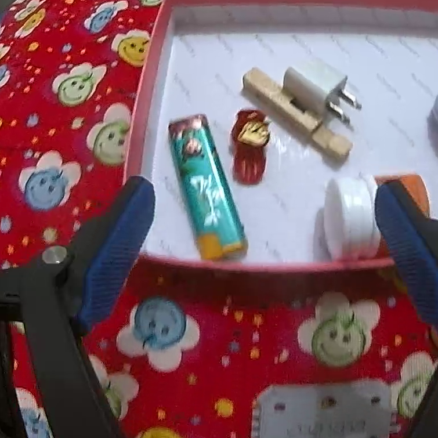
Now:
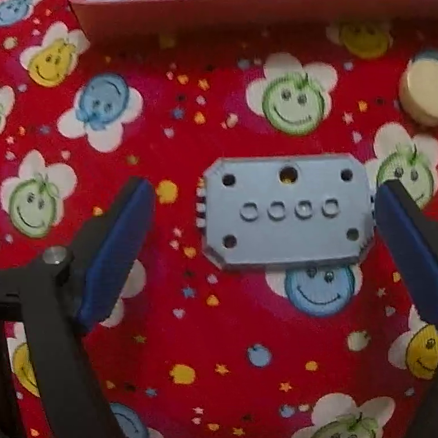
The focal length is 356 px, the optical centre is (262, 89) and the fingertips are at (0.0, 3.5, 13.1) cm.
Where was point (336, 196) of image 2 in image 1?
[364, 415]
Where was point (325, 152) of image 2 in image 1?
[361, 379]
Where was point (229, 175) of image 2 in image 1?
[280, 403]
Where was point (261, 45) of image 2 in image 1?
[313, 284]
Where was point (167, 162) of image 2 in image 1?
[224, 385]
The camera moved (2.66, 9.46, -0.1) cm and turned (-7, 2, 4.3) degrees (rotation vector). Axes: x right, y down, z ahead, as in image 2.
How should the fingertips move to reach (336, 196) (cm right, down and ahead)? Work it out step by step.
Same point in image 1: (364, 415)
Lens distortion: too large to triangulate
Depth by eye ≈ 12.8 cm
Right of the camera ≈ 2.8 cm
Down from the camera ≈ 4.0 cm
Offset = (right, down, depth) − fingertips = (2.8, 4.0, 12.8) − (0.0, 3.5, 13.1) = (2.8, 0.5, -0.3) cm
Between the fingers? maybe
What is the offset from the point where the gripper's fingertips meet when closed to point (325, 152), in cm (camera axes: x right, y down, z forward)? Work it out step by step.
Same point in image 1: (361, 379)
Lens distortion: too large to triangulate
Depth by eye ≈ 14.3 cm
Right of the camera = (x − centre x) × depth ÷ focal length = (325 − 262) × 14.3 ÷ 356 = 2.5 cm
Down from the camera = (y − centre y) × depth ÷ focal length = (152 − 89) × 14.3 ÷ 356 = 2.5 cm
Offset = (right, down, depth) − fingertips = (2.5, 2.5, 14.3) − (0.0, 3.5, 13.1) = (2.5, -1.0, 1.2) cm
Between the fingers? maybe
